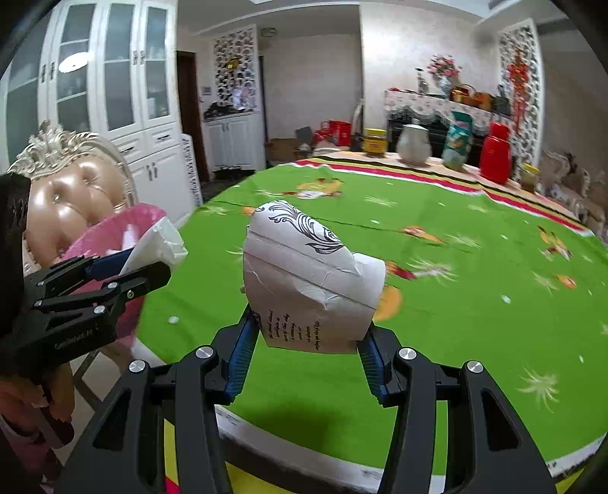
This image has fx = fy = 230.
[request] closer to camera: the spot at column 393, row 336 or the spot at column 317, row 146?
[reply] the spot at column 393, row 336
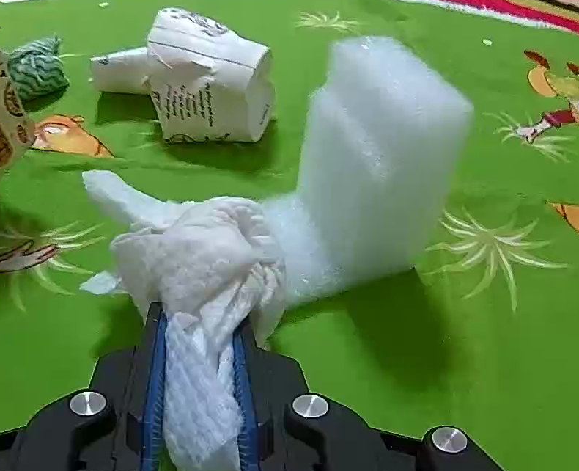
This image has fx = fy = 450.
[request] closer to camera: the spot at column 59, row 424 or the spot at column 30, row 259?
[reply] the spot at column 59, row 424
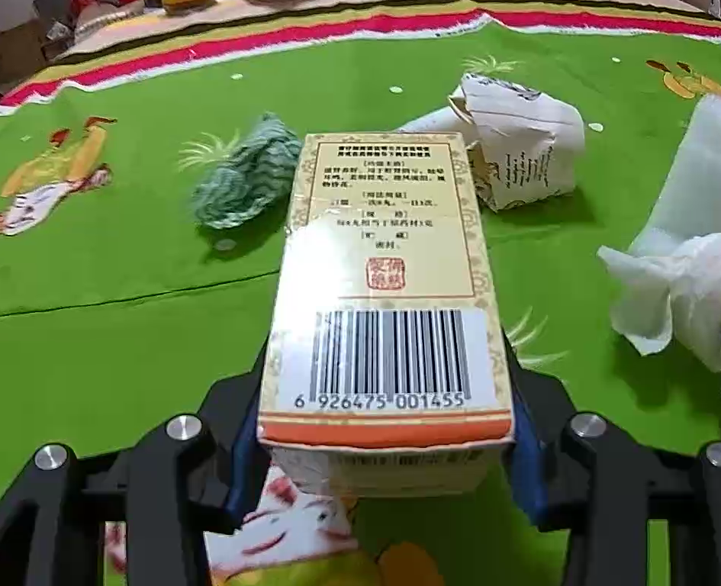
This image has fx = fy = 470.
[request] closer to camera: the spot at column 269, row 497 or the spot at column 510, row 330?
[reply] the spot at column 269, row 497
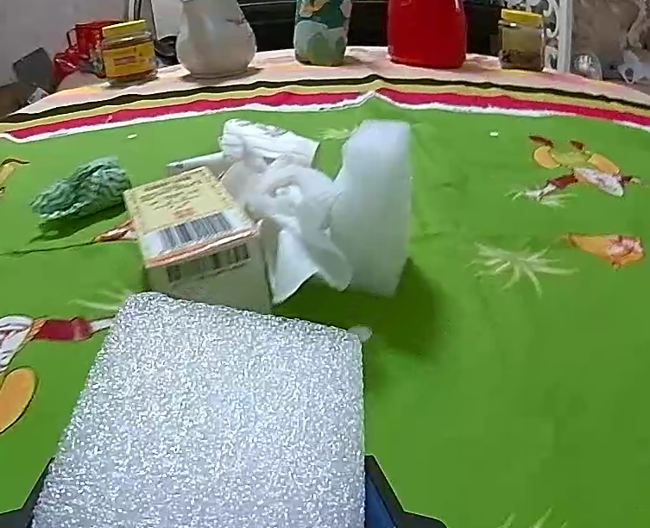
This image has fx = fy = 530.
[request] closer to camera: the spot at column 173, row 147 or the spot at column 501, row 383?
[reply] the spot at column 501, row 383
